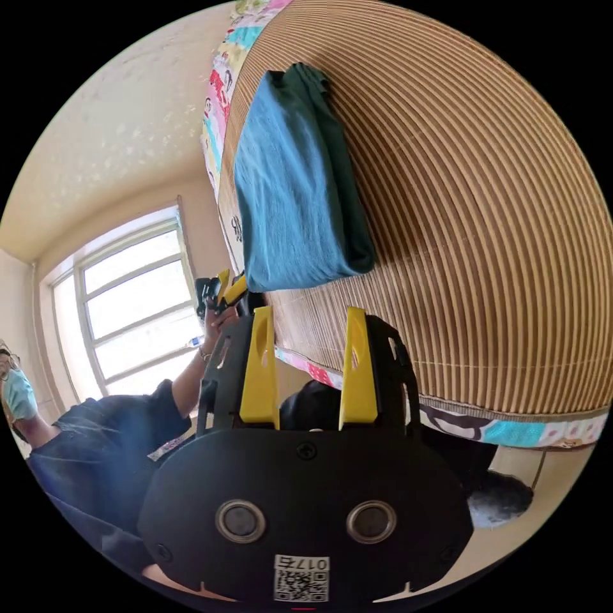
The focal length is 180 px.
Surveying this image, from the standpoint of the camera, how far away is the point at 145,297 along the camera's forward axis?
1321 mm

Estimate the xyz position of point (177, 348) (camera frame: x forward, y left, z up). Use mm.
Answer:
(1453, 1241, -354)

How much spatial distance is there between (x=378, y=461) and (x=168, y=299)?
1.923 metres

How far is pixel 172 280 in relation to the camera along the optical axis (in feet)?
4.680

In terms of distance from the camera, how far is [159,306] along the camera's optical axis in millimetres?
1380

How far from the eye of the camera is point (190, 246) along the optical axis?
1.291 metres

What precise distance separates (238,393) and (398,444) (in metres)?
0.063

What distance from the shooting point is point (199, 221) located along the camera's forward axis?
1293 millimetres

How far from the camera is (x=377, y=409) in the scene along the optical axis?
0.200 feet

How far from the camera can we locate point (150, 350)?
1340mm

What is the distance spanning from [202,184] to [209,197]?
0.595ft

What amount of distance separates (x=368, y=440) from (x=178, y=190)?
2047 millimetres

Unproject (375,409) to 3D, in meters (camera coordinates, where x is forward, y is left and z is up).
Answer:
(0.061, -0.027, -0.038)

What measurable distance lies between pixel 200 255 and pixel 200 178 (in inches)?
32.21

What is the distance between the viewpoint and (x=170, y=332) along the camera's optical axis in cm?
142.4

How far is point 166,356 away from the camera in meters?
1.406

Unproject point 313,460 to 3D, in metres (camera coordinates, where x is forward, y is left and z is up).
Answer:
(0.041, -0.002, -0.043)

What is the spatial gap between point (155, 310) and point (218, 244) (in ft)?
2.935
